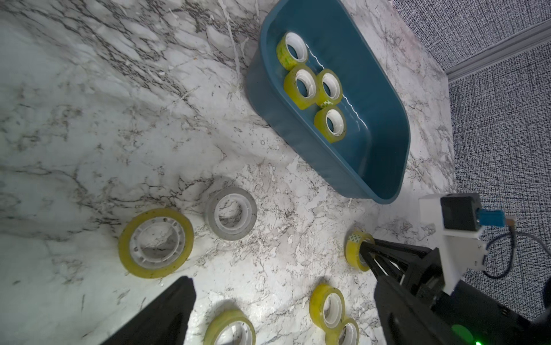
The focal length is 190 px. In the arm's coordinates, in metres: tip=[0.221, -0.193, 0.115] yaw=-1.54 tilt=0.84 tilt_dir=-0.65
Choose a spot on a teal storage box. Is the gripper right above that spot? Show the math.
Teal storage box: at (384, 125)
Where the gripper would land: (216, 247)
Error right in the image ≈ 0.237 m
Error up in the image ≈ 0.152 m
Image right, in the arm's axes = (cos(yaw), sin(yaw)) = (cos(-1.54), sin(-1.54)) = (0.031, -1.000)
Image up, in the arm's axes = (-sin(yaw), cos(yaw)) = (1.000, 0.031)
Move = error right × image right + error up × image up = 0.237 × (0.031, -1.000) + 0.152 × (1.000, 0.031) = (0.159, -0.232) m
New position = tip + move = (0.221, -0.193) + (0.159, -0.232) = (0.380, -0.425) m
Length of the move = √(0.159² + (-0.232)²) = 0.281 m
Lined up (within 0.02 m)? 0.281 ≥ 0.02, so no
